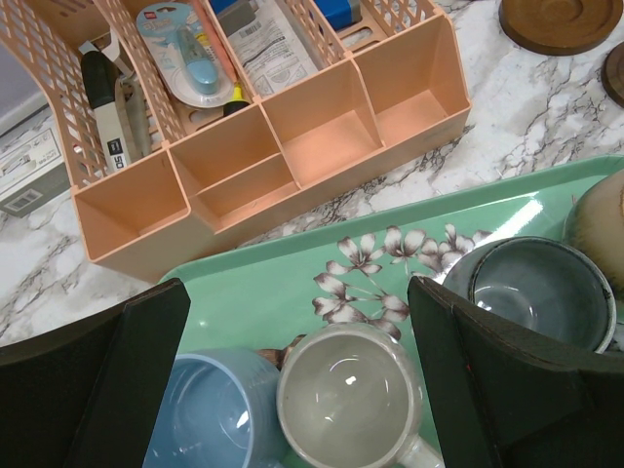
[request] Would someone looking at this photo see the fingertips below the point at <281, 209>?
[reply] Yes.
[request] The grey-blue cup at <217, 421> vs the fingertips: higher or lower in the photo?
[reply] In the photo, the grey-blue cup at <217, 421> appears lower than the fingertips.
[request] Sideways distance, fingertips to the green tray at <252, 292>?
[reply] Should be 4.8 centimetres to the left.
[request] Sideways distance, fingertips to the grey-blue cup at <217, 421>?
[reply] Should be 7.1 centimetres to the left.
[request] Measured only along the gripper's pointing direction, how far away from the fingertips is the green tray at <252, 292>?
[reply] That'd be 9.8 centimetres.
